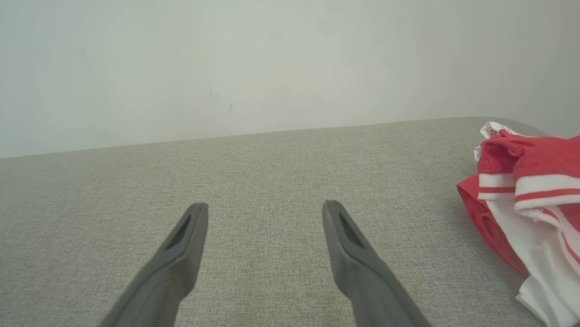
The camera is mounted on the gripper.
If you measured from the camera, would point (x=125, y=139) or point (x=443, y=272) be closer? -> point (x=443, y=272)
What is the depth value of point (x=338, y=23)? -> 21.8 inches
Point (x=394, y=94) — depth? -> 23.8 inches
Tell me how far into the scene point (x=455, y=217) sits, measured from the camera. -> 9.5 inches
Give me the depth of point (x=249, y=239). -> 9.0 inches
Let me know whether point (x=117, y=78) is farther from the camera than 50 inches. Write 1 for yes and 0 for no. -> 0
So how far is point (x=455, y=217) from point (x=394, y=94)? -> 16.2 inches
